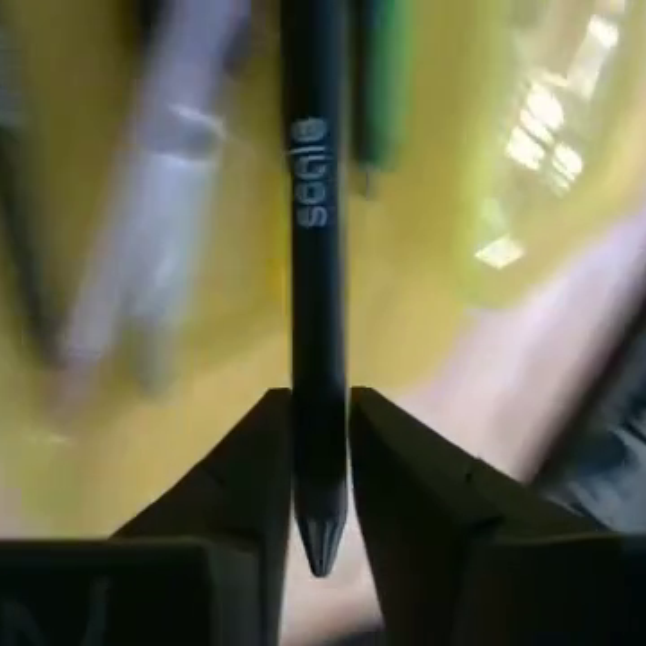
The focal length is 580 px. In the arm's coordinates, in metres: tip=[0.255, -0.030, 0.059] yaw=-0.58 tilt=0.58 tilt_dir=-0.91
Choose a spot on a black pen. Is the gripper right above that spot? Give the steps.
Black pen: pixel (313, 270)
Going straight down, the gripper lands at: (173, 272)
Offset right in the image ≈ -0.003 m
Offset up in the image ≈ 0.030 m
Image right, in the arm's axes = (cos(yaw), sin(yaw)) = (cos(-0.58), sin(-0.58)) = (0.836, -0.548)
Image up, in the arm's axes = (-sin(yaw), cos(yaw)) = (0.548, 0.836)
Move = offset right × image right + offset up × image up = -0.003 × (0.836, -0.548) + 0.030 × (0.548, 0.836) = (0.014, 0.027) m
Target = tip + move = (0.255, -0.030) + (0.014, 0.027) = (0.269, -0.003) m
Distance to move = √(0.014² + 0.027²) = 0.030 m
Lined up (within 0.02 m)? 0.030 ≥ 0.02, so no
